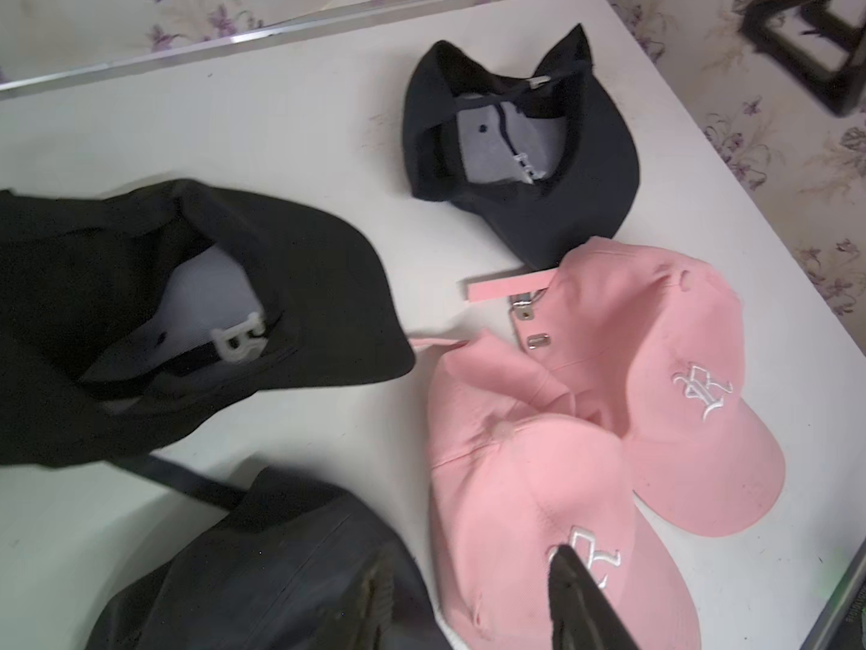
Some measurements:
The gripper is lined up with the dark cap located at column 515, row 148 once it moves 4 cm to the right and 6 cm up.
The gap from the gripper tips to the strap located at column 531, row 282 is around 30 cm.
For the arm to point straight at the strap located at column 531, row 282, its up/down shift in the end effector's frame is 4 cm down.
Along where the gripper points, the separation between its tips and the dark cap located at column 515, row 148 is 40 cm.
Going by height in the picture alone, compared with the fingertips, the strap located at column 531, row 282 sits higher.
